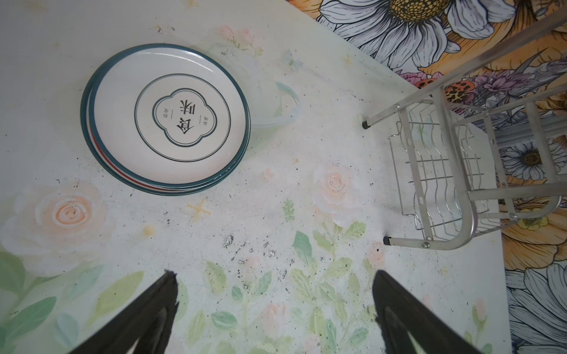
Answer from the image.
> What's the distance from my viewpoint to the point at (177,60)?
~26.7 cm
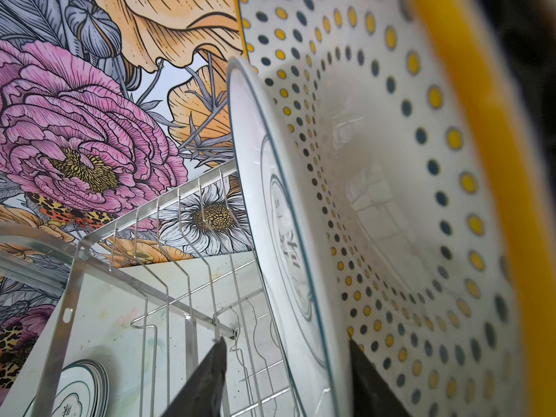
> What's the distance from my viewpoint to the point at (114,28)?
~26.5 cm
